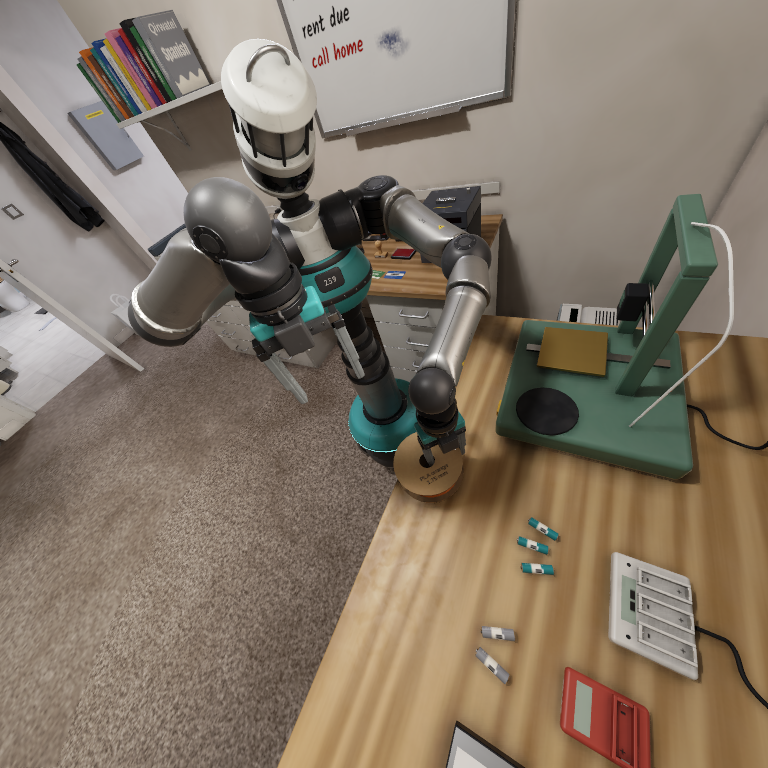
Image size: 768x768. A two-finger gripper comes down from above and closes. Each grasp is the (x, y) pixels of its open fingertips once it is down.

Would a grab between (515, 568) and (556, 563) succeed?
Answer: Yes

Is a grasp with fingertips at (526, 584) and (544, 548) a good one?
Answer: No

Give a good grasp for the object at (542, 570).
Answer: [[534, 556], [538, 582]]

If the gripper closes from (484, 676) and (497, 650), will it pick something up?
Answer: Yes

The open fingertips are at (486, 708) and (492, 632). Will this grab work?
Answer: No

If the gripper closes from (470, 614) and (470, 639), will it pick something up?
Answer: No

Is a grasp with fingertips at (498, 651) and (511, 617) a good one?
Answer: Yes

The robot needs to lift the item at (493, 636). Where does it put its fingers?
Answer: [[495, 618], [500, 649]]

